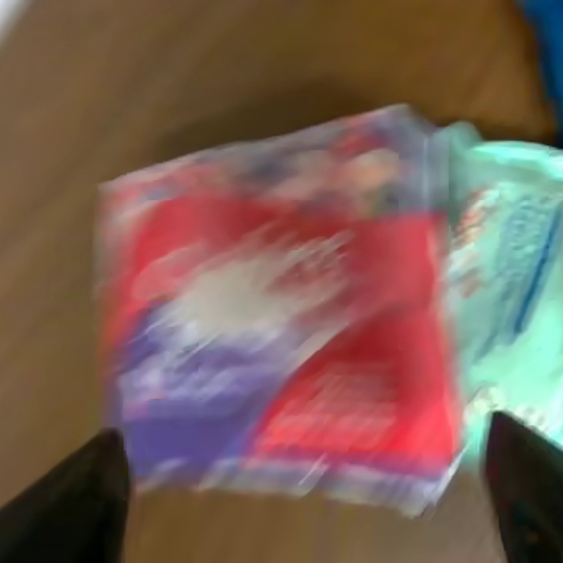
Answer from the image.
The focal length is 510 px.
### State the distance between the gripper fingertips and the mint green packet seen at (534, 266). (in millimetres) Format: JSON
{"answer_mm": 131}

